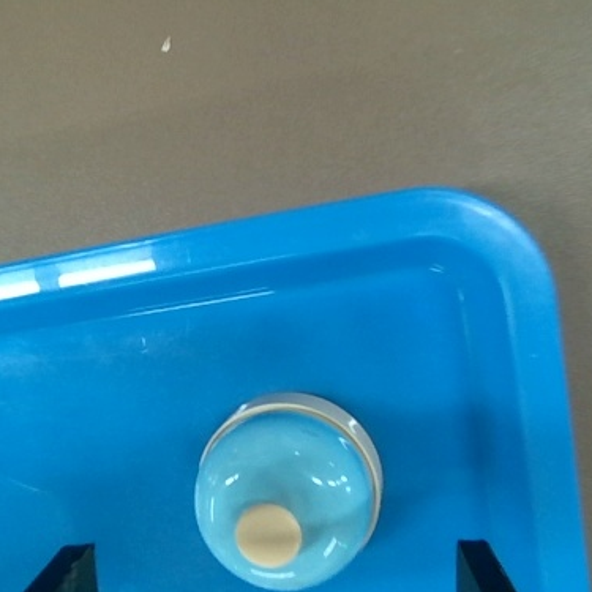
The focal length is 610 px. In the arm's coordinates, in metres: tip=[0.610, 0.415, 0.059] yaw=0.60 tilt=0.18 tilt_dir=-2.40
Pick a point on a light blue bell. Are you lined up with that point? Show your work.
Light blue bell: at (286, 493)
Where the gripper would land: (288, 526)
Offset right in the picture ≈ -0.002 m
Offset up in the picture ≈ 0.008 m
Picture right, in the arm's axes = (cos(yaw), sin(yaw)) = (cos(0.60), sin(0.60)) = (0.825, 0.565)
Picture up, in the arm's axes = (-sin(yaw), cos(yaw)) = (-0.565, 0.825)
Move = offset right · picture right + offset up · picture up = -0.002 · (0.825, 0.565) + 0.008 · (-0.565, 0.825) = (-0.006, 0.005) m
Goal = tip + move = (0.610, 0.415) + (-0.006, 0.005) = (0.604, 0.420) m
Distance to move = √((-0.006)² + 0.005²) = 0.008 m
Lined up (within 0.02 m)? 0.008 < 0.02, so yes
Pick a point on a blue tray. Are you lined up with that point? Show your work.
Blue tray: at (518, 344)
Where the gripper would land: (288, 526)
Offset right in the picture ≈ 0.064 m
Offset up in the picture ≈ 0.053 m
Picture right, in the arm's axes = (cos(yaw), sin(yaw)) = (cos(0.60), sin(0.60)) = (0.825, 0.565)
Picture up, in the arm's axes = (-sin(yaw), cos(yaw)) = (-0.565, 0.825)
Move = offset right · picture right + offset up · picture up = 0.064 · (0.825, 0.565) + 0.053 · (-0.565, 0.825) = (0.023, 0.080) m
Goal = tip + move = (0.610, 0.415) + (0.023, 0.080) = (0.633, 0.495) m
Distance to move = √(0.023² + 0.080²) = 0.083 m
Lined up (within 0.02 m)? 0.083 ≥ 0.02, so no
